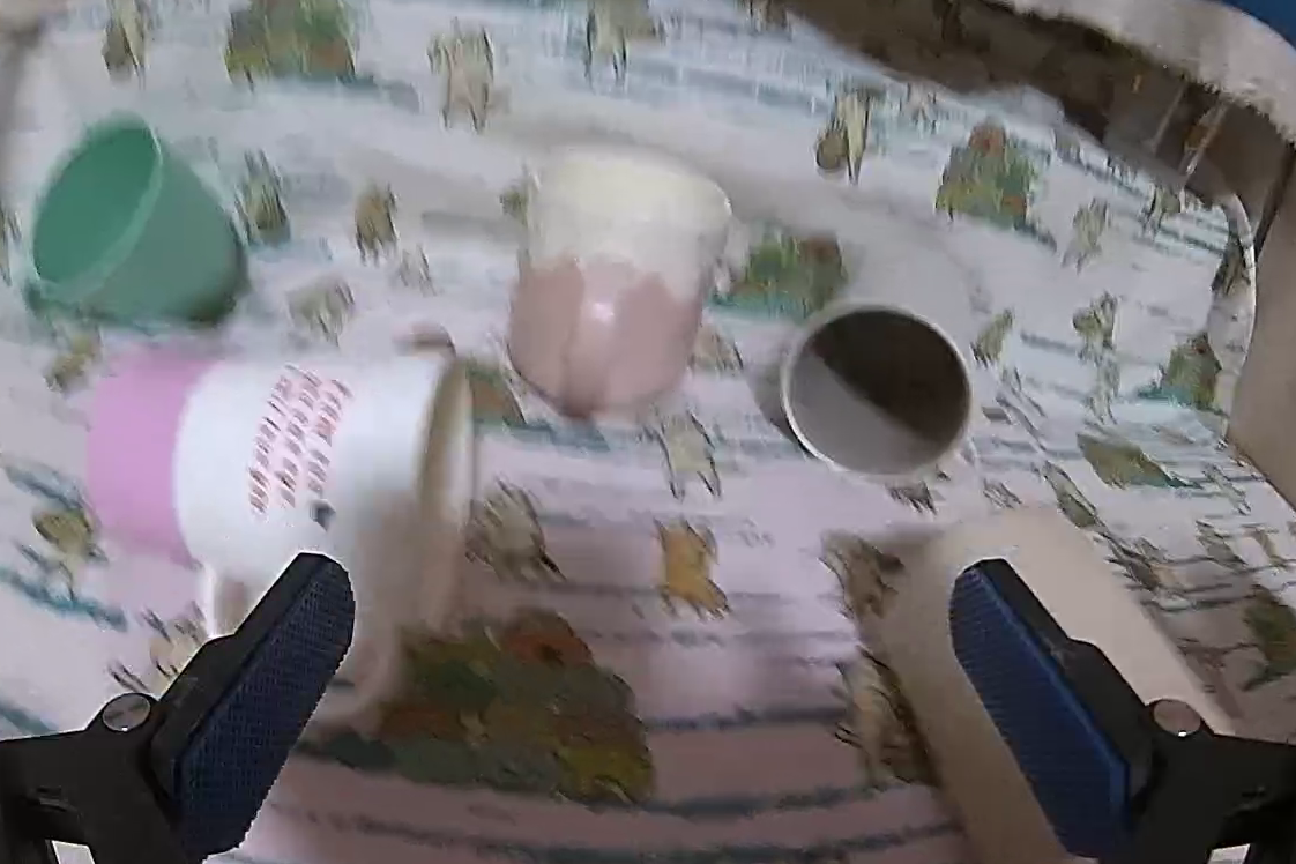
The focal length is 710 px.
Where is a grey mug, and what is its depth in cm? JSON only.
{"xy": [877, 394], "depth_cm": 32.5}
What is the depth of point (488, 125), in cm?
33.1
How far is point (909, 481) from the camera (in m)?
0.30
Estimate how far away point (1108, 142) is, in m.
0.41
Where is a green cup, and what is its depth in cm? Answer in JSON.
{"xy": [132, 244], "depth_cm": 24.6}
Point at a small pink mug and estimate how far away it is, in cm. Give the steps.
Pixel: (611, 290)
Opposite edges: (518, 265), (703, 302)
Size in pixels = √((703 - 518)² + (302 - 265)²) = 189 px
True size ≈ 7.5 cm
Distance = focal length × true size / size in pixels = 710 × 7.5 / 189 = 28.2 cm
